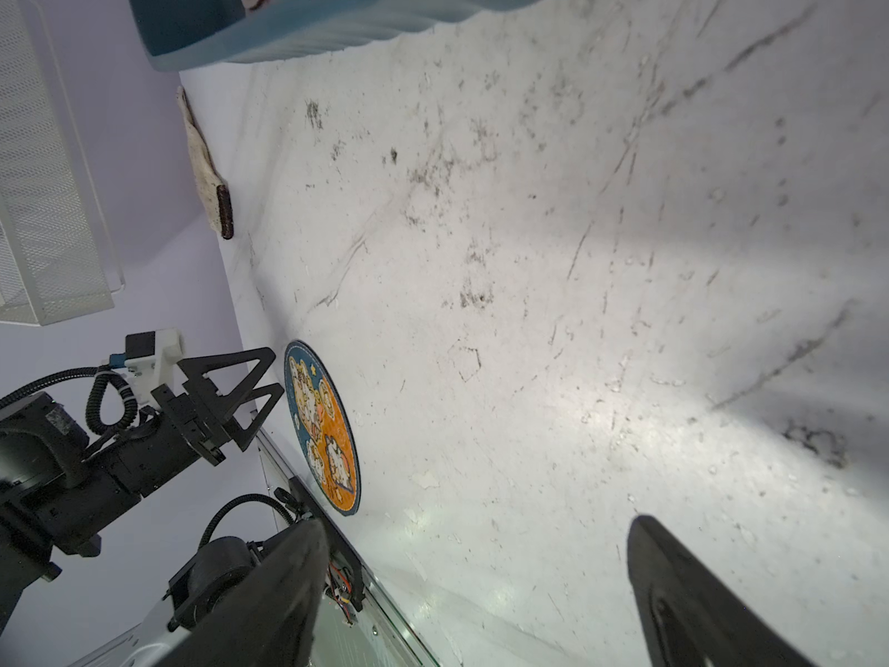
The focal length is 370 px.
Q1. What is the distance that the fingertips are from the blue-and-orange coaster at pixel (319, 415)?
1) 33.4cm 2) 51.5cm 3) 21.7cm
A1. 1)

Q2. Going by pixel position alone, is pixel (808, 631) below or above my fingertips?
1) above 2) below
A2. 2)

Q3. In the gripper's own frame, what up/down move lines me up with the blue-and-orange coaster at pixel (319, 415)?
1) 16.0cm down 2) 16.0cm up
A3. 1)

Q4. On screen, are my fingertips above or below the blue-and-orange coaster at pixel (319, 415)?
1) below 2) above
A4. 1)

